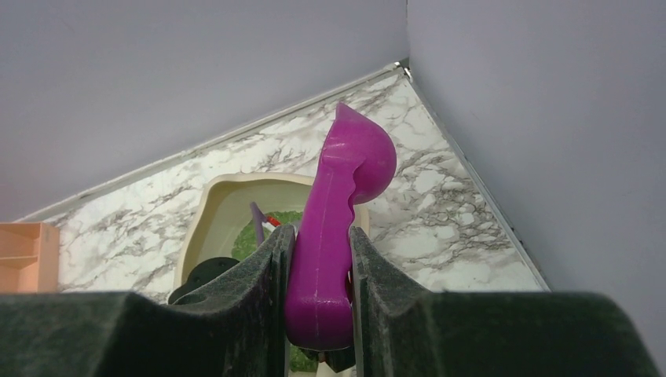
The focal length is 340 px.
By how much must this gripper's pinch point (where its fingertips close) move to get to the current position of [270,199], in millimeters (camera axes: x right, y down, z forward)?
(-112, -2, 475)

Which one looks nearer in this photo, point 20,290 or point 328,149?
point 328,149

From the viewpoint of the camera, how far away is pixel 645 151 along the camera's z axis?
0.980 feet

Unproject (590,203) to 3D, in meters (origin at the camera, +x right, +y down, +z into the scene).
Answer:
(0.294, 0.014, 0.387)

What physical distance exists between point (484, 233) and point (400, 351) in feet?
1.873

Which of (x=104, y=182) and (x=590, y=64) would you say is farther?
(x=104, y=182)

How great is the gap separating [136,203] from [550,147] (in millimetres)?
782

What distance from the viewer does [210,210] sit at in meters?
0.538

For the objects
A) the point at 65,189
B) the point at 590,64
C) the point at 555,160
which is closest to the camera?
the point at 590,64

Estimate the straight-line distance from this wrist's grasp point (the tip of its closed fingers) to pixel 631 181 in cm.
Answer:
34.2

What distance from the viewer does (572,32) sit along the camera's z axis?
323 millimetres

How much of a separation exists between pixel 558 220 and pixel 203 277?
1.480ft

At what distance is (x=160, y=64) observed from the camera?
2.002 feet

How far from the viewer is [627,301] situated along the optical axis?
39.2cm

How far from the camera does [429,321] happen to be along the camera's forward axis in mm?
33

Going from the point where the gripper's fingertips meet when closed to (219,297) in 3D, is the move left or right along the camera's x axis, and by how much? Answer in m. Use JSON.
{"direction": "left", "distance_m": 0.020}

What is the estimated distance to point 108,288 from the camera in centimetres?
66.1

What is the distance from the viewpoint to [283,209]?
25.50 inches

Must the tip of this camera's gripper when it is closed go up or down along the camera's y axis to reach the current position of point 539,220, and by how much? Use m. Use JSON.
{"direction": "down", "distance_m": 0.025}

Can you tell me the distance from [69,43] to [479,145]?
0.698 metres

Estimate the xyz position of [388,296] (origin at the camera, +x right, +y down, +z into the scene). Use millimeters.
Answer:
(12, 23, 74)

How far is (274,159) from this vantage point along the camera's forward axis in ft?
2.368

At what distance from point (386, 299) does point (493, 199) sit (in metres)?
0.583

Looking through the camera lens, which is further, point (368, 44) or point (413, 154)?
point (368, 44)

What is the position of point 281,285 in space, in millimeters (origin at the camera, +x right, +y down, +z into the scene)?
(-16, 29, 103)

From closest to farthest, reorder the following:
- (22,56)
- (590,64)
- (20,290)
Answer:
(590,64) < (22,56) < (20,290)

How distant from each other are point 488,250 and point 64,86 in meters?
0.773
